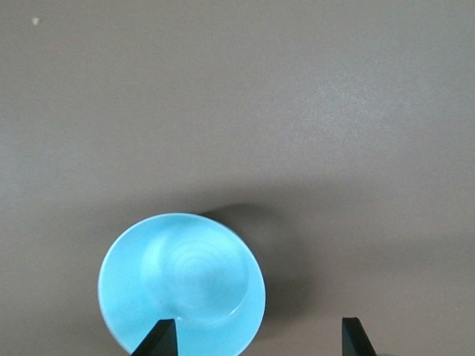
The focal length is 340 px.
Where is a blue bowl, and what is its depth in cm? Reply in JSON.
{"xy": [178, 266], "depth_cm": 28.2}
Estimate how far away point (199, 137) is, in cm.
26.8
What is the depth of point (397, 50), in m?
0.253
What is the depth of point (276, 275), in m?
0.286
